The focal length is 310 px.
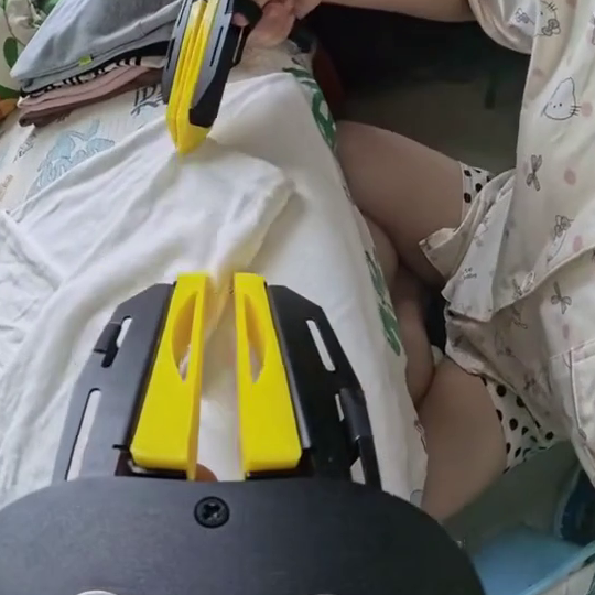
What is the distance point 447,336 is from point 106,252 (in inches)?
28.86

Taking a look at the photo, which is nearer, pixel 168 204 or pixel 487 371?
pixel 168 204

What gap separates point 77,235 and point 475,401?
2.601 ft

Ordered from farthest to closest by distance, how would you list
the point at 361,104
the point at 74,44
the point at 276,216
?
the point at 361,104, the point at 74,44, the point at 276,216

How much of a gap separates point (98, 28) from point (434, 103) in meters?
1.48

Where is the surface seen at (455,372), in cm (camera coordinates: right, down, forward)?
(34.9, 16.5, 64.0)

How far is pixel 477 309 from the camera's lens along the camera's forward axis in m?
0.63

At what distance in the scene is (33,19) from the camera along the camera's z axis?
549 mm

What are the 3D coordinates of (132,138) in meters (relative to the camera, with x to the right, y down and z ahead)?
(-0.269, -0.271, 0.428)

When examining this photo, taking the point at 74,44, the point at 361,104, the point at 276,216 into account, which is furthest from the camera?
the point at 361,104

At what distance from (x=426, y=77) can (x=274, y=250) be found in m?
1.62

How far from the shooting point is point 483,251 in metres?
0.63

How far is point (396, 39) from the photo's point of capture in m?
1.11

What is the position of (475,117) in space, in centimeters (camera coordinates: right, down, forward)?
(90.5, -81.1, 123.5)

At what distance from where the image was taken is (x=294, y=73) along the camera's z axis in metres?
0.50

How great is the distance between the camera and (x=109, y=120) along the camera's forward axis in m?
0.51

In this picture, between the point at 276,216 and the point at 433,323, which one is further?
the point at 433,323

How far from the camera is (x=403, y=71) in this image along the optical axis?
1.29 metres

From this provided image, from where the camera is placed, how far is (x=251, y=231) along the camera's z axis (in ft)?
1.01

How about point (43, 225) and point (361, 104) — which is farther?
point (361, 104)

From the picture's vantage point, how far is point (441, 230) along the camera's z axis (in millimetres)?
681

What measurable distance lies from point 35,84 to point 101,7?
320mm

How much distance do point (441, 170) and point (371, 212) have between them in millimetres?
202
